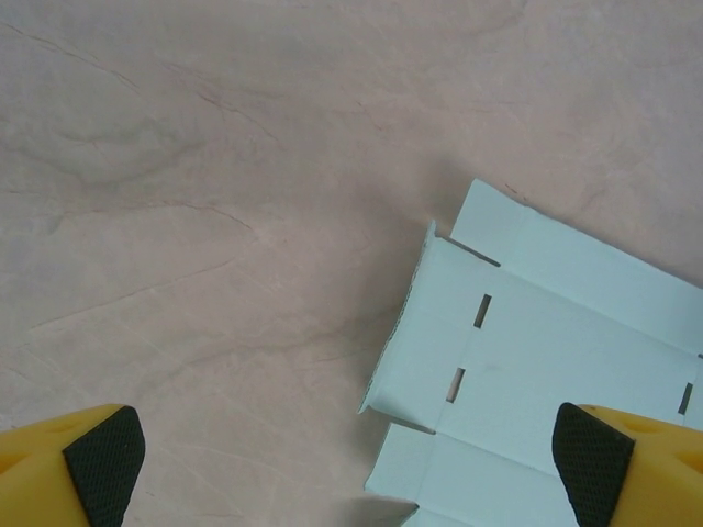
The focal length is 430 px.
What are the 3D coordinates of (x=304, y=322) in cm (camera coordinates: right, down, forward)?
(-2.2, 3.1, 23.6)

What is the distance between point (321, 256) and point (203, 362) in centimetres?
8.4

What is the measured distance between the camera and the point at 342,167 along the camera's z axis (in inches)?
9.94

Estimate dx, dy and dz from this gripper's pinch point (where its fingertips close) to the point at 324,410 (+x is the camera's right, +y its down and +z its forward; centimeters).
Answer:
(-1.2, 4.3, 13.9)

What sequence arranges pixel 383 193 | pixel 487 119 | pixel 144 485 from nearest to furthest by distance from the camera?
pixel 144 485 → pixel 383 193 → pixel 487 119

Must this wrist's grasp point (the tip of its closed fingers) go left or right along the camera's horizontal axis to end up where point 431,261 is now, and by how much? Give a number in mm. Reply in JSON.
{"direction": "right", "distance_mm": 49}

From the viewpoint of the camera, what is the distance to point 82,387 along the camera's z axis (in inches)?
8.33

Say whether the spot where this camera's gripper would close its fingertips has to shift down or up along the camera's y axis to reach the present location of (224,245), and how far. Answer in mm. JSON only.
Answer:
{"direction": "up", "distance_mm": 46}

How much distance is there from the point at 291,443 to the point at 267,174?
14.7cm

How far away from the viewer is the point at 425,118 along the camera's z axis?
0.27 m

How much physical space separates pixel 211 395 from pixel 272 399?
0.104 ft

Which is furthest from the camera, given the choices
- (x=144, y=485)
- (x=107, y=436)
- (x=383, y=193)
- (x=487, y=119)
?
(x=487, y=119)

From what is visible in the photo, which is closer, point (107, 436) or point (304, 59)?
point (107, 436)

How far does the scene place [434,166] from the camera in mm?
264

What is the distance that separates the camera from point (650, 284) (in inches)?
11.04

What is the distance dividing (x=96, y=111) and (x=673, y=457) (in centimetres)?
27.3

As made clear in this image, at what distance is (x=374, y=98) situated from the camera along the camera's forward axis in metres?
0.26

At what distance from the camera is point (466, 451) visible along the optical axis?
0.796ft

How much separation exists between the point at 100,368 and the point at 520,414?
0.23 metres

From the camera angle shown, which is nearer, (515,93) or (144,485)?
(144,485)

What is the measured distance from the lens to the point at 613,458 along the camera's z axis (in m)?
0.07

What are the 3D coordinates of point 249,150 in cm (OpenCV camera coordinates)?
(-5.4, -6.4, 24.4)

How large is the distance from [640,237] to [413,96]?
0.585 feet

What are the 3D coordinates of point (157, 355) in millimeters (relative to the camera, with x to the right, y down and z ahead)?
(-96, 46, 220)

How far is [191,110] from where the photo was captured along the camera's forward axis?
0.24 meters

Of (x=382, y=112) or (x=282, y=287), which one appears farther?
(x=382, y=112)

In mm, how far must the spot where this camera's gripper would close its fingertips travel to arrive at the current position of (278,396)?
144
